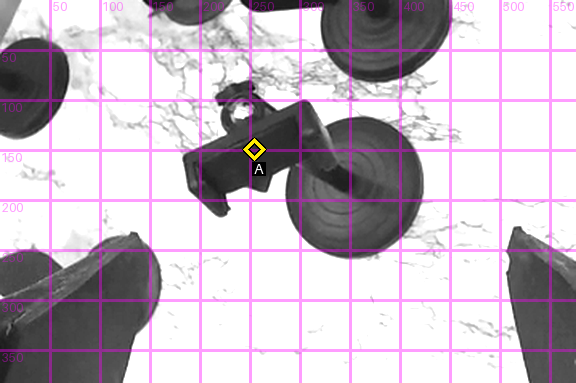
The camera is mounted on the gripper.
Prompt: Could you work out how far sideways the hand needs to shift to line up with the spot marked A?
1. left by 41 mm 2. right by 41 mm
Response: 1

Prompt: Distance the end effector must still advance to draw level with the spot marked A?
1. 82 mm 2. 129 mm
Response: 2

